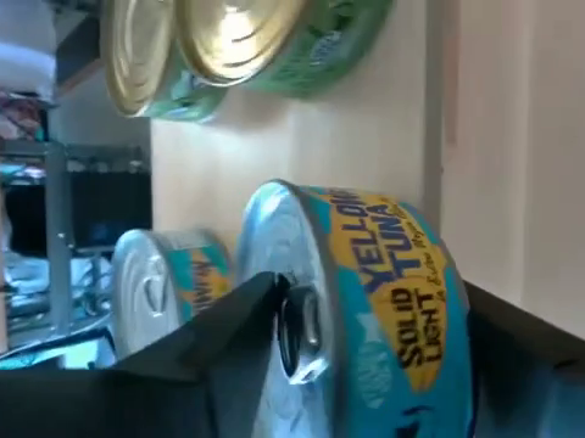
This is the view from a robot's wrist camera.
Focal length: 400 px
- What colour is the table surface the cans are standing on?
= The table surface is a pale beige.
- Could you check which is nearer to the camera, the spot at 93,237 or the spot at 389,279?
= spot at 389,279
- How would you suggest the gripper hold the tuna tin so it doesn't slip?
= Grip firmly around its sides
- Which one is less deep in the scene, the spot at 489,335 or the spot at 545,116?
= spot at 489,335
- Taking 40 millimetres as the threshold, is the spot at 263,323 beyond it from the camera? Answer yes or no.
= Yes.
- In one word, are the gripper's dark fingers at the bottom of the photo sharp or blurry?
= Blurry
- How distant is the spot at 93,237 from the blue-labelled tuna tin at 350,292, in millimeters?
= 2934
